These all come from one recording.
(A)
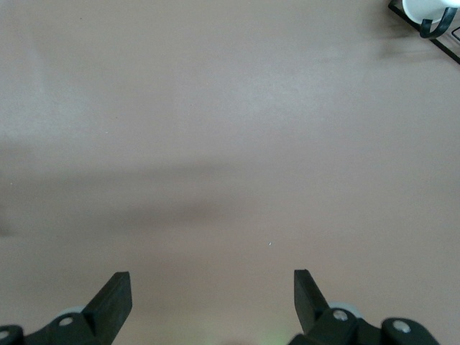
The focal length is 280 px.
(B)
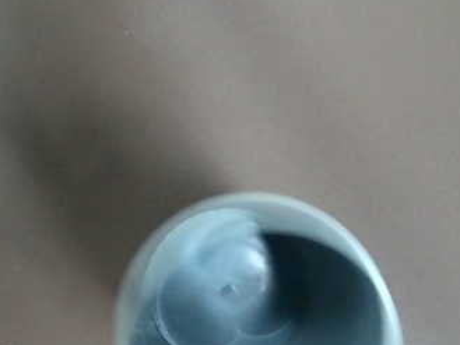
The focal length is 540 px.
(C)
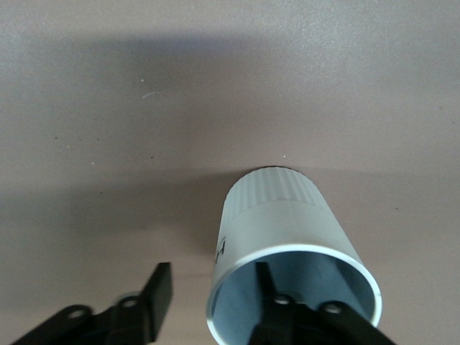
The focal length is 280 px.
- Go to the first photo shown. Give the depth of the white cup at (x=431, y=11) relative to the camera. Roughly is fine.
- About 46 centimetres.
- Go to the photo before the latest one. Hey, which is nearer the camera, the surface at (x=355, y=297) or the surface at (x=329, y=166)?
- The surface at (x=355, y=297).
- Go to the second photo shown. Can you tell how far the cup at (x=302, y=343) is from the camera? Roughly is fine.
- About 22 centimetres.
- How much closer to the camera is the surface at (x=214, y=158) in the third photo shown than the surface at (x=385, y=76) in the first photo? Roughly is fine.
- 36 centimetres.
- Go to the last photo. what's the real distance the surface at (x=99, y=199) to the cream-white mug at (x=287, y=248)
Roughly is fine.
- About 17 centimetres.
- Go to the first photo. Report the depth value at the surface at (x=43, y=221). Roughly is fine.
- About 64 centimetres.
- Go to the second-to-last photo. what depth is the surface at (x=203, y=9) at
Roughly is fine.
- About 28 centimetres.
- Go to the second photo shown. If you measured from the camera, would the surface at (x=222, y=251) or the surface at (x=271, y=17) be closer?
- The surface at (x=222, y=251).
